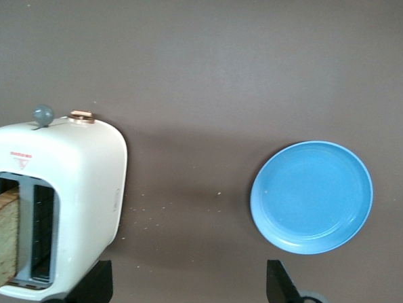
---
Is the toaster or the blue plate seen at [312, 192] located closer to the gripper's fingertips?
The toaster
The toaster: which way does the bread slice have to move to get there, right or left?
Right
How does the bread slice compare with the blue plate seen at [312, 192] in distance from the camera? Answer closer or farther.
Closer
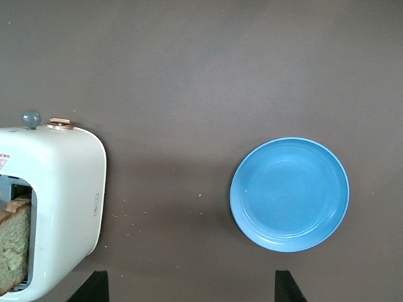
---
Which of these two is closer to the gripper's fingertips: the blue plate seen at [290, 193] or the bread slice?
The bread slice
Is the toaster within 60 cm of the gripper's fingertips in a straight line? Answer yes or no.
Yes
